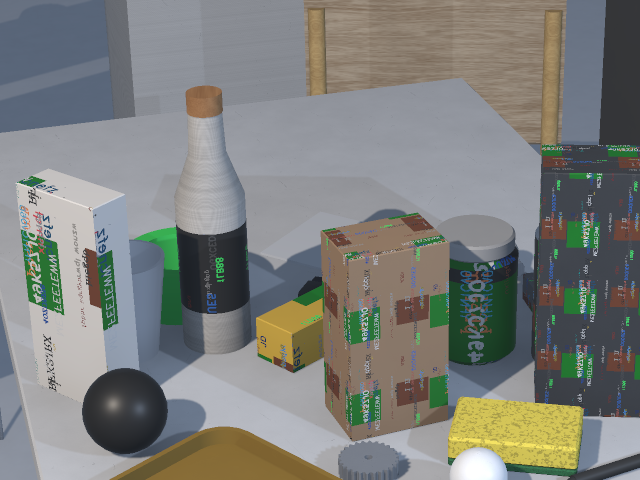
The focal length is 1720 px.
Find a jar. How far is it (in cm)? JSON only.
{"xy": [481, 288], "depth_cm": 142.0}
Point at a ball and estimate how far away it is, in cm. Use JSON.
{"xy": [124, 411], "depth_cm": 130.8}
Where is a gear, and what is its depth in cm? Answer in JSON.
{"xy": [368, 462], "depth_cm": 130.2}
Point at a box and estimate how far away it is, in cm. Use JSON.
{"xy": [77, 280], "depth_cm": 136.1}
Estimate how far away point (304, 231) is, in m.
1.702
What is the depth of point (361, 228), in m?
1.336
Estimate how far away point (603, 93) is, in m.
2.161
